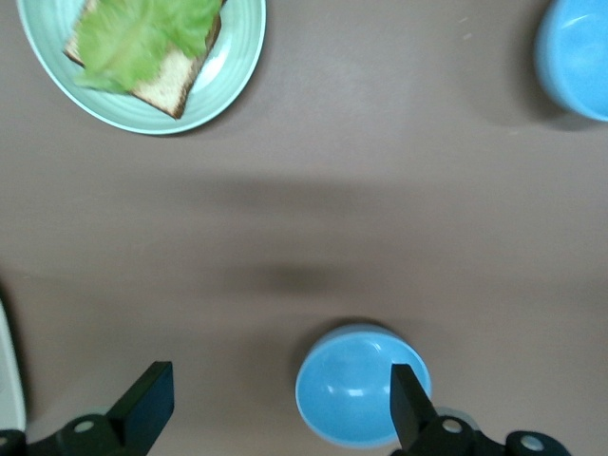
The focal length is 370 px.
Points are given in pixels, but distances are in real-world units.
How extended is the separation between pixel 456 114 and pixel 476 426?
1.180 feet

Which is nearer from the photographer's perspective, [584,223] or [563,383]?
[584,223]

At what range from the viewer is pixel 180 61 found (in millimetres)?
317

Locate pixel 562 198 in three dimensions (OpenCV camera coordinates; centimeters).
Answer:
(25.8, -3.4, 36.8)

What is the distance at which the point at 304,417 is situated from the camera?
1.230 ft

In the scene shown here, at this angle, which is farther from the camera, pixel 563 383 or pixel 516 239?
pixel 563 383

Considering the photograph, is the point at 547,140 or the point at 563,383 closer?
the point at 547,140

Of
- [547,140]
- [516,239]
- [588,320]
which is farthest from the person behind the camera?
[588,320]

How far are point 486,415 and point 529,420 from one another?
5.3 cm

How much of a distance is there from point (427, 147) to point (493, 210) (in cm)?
9.6

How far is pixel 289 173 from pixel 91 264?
8.95 inches

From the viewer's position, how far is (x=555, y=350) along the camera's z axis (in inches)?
16.30

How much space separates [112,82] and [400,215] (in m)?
0.290

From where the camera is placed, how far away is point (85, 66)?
0.302 metres

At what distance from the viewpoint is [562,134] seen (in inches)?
13.84

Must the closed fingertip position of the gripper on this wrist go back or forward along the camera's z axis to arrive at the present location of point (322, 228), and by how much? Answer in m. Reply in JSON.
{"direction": "forward", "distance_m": 0.209}

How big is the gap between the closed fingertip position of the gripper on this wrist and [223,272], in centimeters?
23.4

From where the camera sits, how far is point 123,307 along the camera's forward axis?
39.4 centimetres

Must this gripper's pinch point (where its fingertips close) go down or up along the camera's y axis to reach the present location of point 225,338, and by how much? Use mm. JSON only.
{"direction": "down", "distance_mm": 55}

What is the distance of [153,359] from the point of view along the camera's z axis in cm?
41.2

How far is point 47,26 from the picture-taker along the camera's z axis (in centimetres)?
31.1

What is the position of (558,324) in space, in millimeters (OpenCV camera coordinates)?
(279, 103, 406)

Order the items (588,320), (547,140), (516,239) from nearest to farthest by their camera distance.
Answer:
(547,140) → (516,239) → (588,320)

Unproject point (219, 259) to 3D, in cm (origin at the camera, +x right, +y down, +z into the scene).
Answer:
(-9.0, 2.9, 38.1)

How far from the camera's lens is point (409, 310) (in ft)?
1.307

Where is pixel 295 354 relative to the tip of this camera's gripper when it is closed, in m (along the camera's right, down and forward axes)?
(-0.002, 0.075, 0.247)

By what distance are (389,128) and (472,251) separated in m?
0.155
